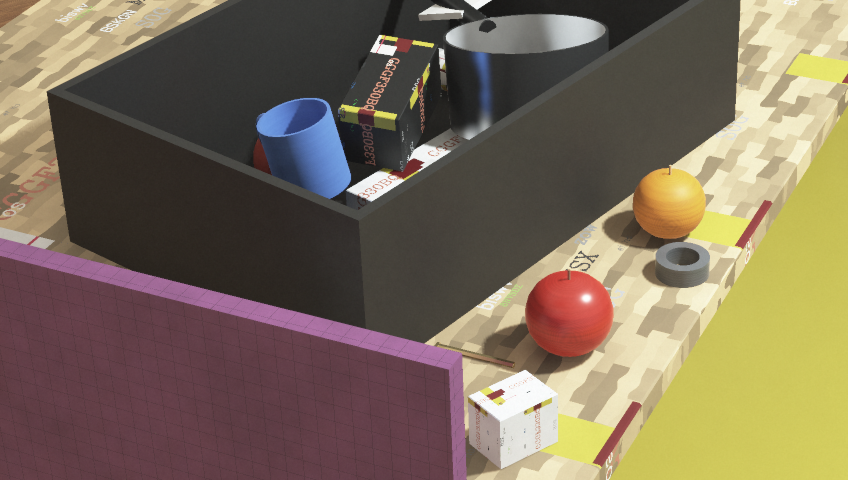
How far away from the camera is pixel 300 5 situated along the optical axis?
215.7 cm

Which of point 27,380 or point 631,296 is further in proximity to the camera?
point 631,296

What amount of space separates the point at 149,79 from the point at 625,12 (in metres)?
0.53

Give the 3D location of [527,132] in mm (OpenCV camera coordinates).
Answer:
(96, -100, 1862)

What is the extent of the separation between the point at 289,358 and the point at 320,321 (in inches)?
1.34

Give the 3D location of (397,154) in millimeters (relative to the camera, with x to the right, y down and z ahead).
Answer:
(-26, -85, 2010)

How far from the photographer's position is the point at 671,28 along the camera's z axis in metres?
2.01

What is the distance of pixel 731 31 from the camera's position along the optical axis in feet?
6.91

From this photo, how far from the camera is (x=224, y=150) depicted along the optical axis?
2137 mm

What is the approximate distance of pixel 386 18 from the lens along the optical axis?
2281 millimetres

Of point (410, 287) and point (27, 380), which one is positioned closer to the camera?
point (27, 380)

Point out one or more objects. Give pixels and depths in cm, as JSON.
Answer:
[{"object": "pot", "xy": [511, 75], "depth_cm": 199.2}]

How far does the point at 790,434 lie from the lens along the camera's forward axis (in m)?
2.71

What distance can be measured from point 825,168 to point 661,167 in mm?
1294

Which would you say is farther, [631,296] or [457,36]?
[457,36]

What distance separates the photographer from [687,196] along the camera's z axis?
1938mm

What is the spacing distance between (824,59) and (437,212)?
69.0 centimetres

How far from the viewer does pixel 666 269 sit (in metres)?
1.90
